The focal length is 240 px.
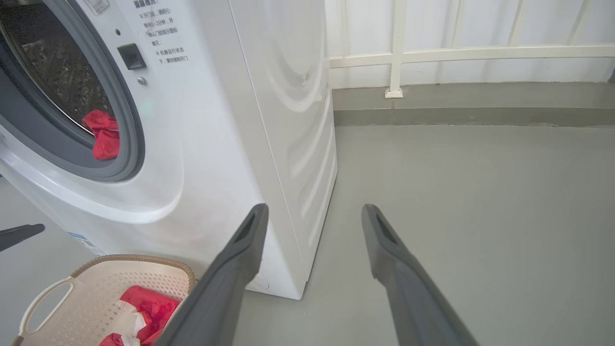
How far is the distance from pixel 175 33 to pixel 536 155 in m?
0.873

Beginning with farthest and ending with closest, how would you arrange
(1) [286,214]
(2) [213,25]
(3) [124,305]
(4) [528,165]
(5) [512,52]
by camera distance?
1. (5) [512,52]
2. (4) [528,165]
3. (3) [124,305]
4. (1) [286,214]
5. (2) [213,25]

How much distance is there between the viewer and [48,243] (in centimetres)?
68.5

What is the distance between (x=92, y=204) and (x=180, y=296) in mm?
241

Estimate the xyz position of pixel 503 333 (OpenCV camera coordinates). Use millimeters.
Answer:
(305, 251, 342)

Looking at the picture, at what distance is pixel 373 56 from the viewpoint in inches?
32.44

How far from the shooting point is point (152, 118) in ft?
0.825

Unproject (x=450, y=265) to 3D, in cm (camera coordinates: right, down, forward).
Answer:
(27.8, 18.2, 44.1)

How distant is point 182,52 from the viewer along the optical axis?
175 mm

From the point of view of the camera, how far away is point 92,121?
384 millimetres

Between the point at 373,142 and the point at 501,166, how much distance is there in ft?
1.199

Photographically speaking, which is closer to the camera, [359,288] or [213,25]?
[213,25]

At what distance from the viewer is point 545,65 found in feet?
2.616

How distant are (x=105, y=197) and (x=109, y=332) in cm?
28.8

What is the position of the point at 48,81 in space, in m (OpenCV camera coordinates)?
(-0.455, -0.158, 0.387)

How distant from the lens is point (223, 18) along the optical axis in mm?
184

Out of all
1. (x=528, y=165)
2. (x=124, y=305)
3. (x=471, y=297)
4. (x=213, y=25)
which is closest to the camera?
(x=213, y=25)

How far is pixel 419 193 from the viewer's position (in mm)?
598

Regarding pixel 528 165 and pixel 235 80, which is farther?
pixel 528 165

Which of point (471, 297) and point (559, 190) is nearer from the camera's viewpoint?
point (471, 297)

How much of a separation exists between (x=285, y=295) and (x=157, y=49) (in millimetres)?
422

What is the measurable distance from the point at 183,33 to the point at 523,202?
709mm

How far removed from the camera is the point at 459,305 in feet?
1.265
